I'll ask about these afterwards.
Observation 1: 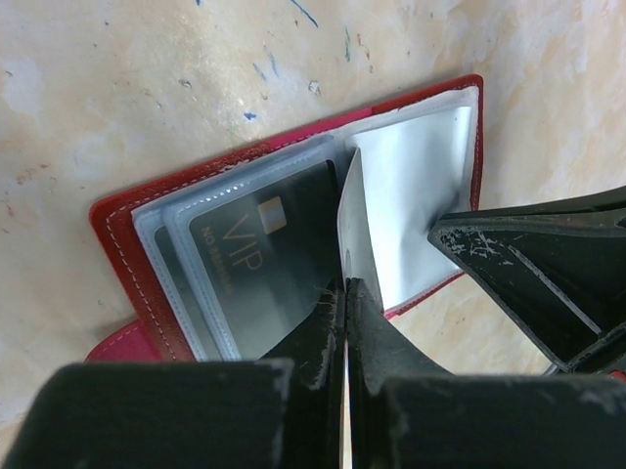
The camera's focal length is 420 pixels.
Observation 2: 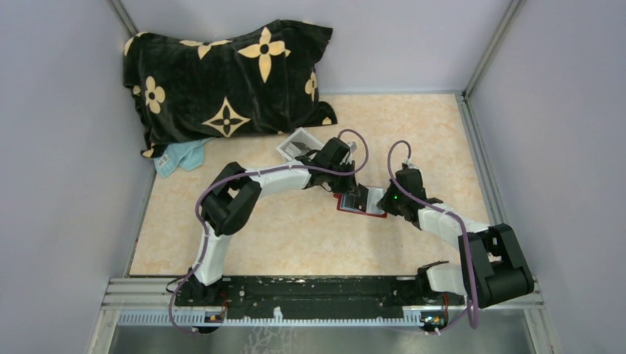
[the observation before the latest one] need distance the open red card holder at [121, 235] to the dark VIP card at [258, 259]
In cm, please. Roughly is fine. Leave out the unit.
4

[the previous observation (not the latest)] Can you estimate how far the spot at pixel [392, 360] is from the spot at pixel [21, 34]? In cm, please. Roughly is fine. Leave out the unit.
11

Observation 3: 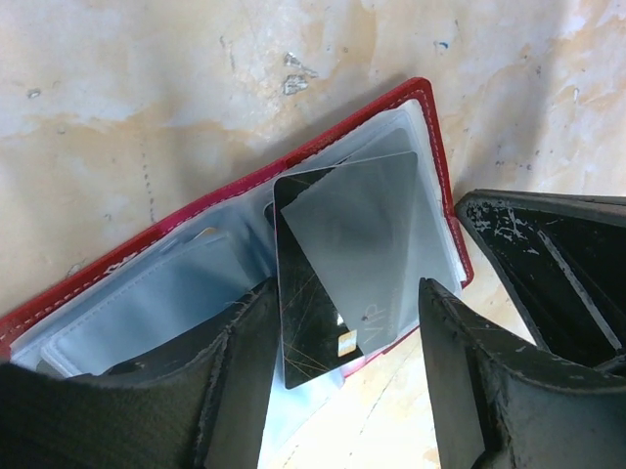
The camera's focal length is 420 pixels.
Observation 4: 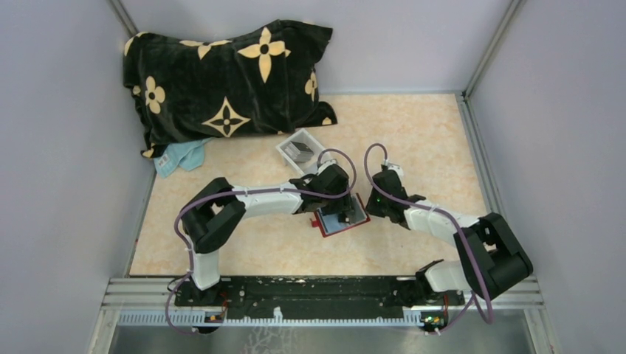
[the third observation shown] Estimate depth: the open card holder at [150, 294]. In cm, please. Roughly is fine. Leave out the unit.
13

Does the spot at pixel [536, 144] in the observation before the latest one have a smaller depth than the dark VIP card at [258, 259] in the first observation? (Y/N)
N

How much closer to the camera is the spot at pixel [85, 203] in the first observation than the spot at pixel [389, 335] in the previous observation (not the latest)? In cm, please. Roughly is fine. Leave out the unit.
5

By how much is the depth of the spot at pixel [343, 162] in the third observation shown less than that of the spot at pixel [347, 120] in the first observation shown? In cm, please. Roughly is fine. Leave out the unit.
2

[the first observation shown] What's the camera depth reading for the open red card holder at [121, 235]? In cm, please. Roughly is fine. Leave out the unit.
13

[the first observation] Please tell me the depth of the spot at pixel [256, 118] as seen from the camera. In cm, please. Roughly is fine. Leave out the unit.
14

